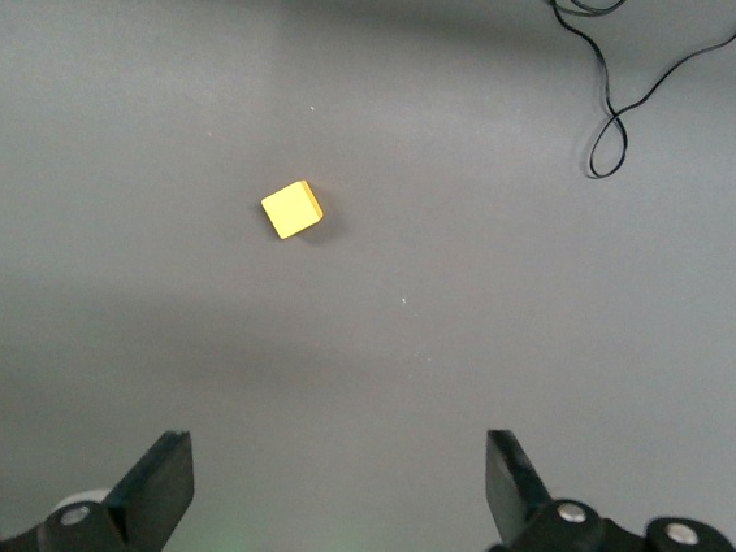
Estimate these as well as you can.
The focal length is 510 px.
The point at (410,514) is how far from the camera? (Unit: m) A rough figure will do. Leave out the unit.
0.70
depth from camera for the block
(Unit: m) A rough figure will do. Leave out the unit.
0.56
